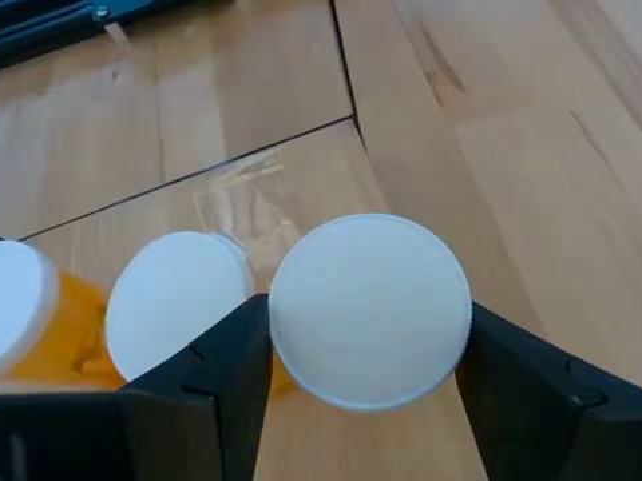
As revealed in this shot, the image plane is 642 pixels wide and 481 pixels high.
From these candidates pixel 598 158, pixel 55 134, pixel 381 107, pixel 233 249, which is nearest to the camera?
pixel 233 249

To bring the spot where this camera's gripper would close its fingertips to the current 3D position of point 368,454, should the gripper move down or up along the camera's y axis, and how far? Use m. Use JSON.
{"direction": "down", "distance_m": 0.058}

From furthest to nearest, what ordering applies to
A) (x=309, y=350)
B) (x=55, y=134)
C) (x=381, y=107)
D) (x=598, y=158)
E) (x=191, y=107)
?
(x=55, y=134), (x=191, y=107), (x=381, y=107), (x=598, y=158), (x=309, y=350)

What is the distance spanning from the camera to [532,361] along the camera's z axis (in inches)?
2.73

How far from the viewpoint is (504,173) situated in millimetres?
242

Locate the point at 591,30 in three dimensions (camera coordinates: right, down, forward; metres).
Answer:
(0.173, -0.135, 0.271)

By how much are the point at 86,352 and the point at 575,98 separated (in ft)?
0.932

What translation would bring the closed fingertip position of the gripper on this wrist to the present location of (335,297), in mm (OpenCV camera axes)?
(-9, -7, -10)

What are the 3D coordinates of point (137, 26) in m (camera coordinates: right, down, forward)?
(-0.160, -0.187, 0.379)

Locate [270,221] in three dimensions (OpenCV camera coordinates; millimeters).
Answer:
(-24, -9, 207)

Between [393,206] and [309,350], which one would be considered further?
[393,206]

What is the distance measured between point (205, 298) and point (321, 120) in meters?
0.193

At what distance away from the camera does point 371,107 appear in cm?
28.3

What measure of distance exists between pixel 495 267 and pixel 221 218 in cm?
14.1

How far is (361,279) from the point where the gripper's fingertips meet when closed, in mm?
14

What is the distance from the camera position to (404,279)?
0.325ft

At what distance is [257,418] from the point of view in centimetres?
6.8

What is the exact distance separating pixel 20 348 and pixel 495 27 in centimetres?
31.6

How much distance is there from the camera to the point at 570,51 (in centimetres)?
26.8

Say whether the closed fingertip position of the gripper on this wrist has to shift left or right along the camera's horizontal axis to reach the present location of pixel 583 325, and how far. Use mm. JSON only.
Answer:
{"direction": "right", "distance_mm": 111}

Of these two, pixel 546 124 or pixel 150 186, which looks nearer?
pixel 546 124

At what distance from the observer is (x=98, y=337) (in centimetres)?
16.4

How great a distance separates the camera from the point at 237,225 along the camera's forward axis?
0.210m

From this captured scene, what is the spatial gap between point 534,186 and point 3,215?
0.358 m

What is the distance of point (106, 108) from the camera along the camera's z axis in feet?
1.121

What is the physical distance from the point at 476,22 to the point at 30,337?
1.026ft

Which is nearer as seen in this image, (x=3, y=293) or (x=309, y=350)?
(x=309, y=350)
